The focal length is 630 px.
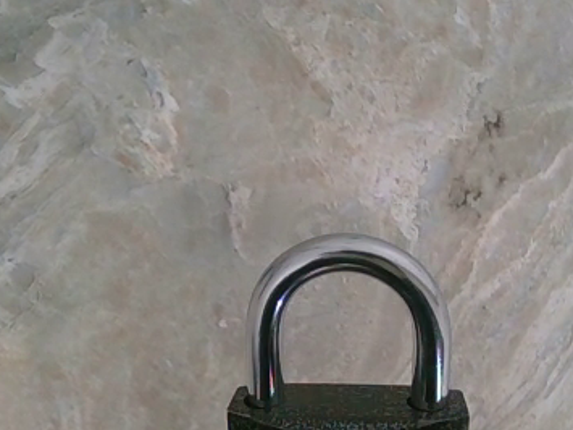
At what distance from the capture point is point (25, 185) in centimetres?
18.1

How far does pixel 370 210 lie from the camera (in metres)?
0.245

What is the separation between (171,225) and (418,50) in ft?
0.376

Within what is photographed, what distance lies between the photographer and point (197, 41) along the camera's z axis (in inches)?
7.83

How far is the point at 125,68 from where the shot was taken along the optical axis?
0.621 ft

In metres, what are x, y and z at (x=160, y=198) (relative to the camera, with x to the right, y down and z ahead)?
(-0.039, -0.005, 0.201)

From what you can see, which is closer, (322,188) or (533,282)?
(322,188)

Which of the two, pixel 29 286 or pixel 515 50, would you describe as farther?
pixel 515 50

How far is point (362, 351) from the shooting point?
0.257m

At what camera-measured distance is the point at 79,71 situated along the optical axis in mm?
183

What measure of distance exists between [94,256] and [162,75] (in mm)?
57

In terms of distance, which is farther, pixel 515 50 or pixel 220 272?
pixel 515 50

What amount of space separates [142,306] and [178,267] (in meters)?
0.017

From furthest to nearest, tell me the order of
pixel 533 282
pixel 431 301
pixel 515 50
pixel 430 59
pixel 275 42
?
1. pixel 533 282
2. pixel 515 50
3. pixel 430 59
4. pixel 275 42
5. pixel 431 301

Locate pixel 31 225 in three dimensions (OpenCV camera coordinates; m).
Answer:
(-0.071, 0.003, 0.183)

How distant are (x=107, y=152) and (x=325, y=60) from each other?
81 mm

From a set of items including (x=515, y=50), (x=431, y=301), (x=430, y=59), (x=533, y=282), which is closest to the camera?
(x=431, y=301)

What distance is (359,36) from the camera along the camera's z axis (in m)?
0.228

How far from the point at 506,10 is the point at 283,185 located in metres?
0.124

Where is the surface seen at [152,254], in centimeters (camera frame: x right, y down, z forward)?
(-4.2, 1.3, 20.3)

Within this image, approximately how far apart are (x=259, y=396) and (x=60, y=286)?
0.121 m

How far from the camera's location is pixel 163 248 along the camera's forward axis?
0.671 feet

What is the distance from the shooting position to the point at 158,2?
0.191 m
